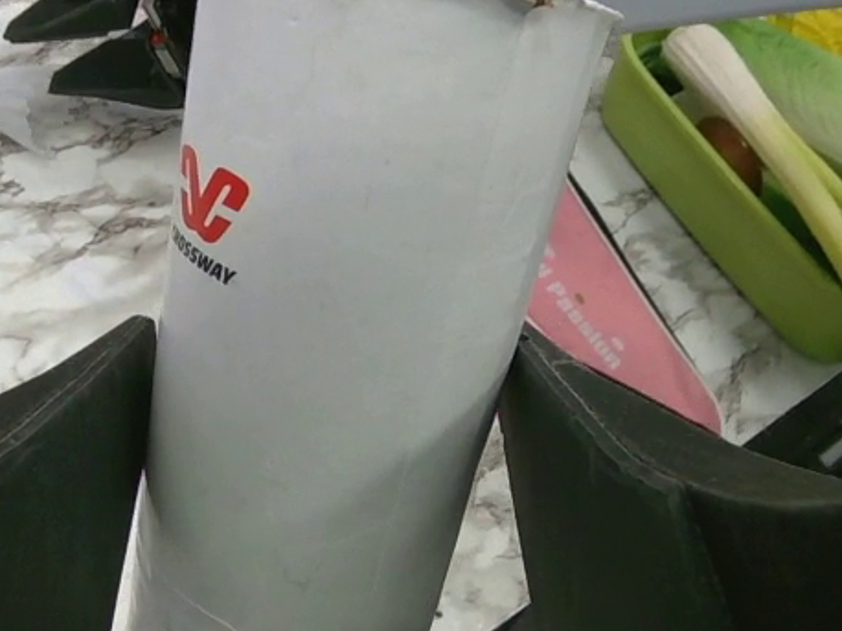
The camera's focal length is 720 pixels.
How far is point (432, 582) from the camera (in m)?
0.13
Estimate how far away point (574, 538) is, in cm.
9.7
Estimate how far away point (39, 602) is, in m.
0.09
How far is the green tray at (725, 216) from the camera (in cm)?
57.3
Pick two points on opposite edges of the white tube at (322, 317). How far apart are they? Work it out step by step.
Actual span: about 5.7 cm
Opposite edges: (165, 300), (514, 340)
Apparent span = sqrt((514 - 165)^2 + (340 - 300)^2) = 351 px
